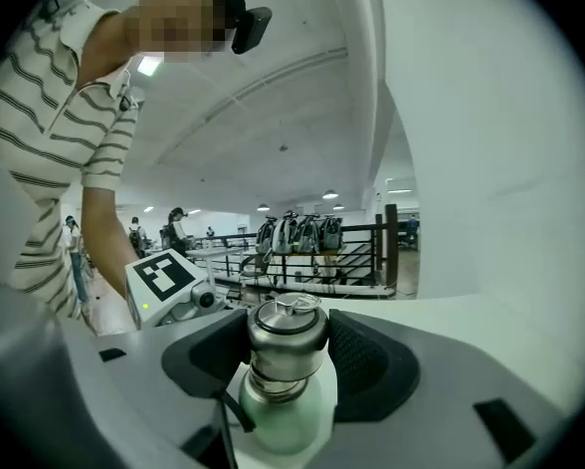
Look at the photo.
Operator: Depth-wise, the round steel lid near (287, 329) or the point at (379, 139): which comes first?
Robot: the round steel lid near (287, 329)
Operator: How far from the camera would you say the point at (291, 356) is in cm?
Robot: 7.0 cm
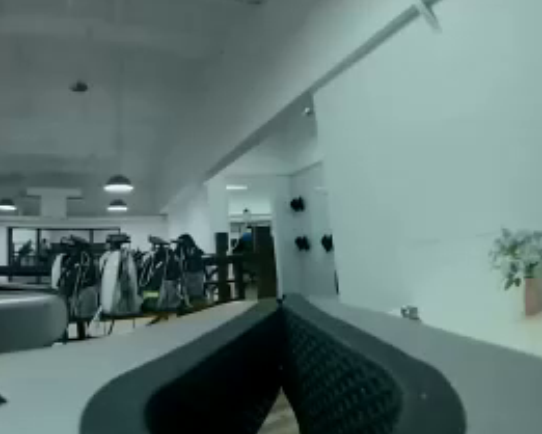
Operator: Depth-wise, the small potted plant near (524, 256) or the point at (194, 304): which comes first?
Robot: the small potted plant near (524, 256)
Operator: How far from the camera would you say the point at (331, 15) is in cm?
Robot: 174.1 cm
